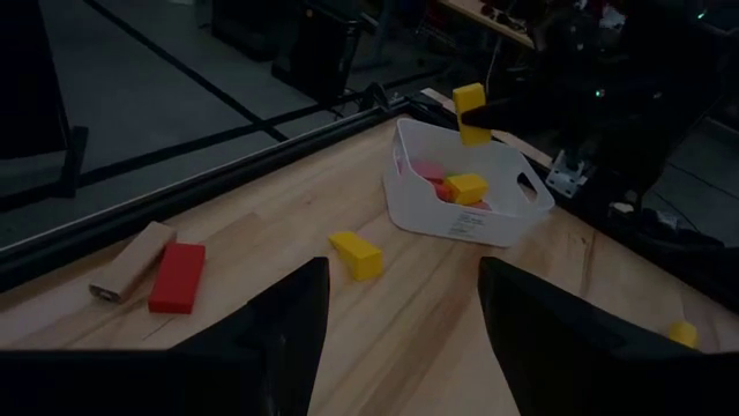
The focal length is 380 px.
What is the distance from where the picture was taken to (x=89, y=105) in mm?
1792

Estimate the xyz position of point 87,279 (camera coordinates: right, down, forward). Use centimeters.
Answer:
(-22.5, 5.3, 29.2)

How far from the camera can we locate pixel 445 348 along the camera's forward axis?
0.348 m

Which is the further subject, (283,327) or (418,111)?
(418,111)

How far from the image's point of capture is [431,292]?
39.6 centimetres

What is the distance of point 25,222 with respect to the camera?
1234mm

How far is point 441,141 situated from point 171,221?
34.7 cm

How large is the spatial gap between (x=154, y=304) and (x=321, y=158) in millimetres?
292

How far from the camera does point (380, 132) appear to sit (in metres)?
0.627

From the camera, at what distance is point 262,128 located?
2.107m

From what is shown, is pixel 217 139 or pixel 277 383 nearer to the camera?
pixel 277 383

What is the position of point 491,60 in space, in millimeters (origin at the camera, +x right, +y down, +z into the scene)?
(995, -1258, 3104)

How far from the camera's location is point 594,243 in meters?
0.578

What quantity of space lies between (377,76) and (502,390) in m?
2.945

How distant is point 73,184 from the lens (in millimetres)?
1400
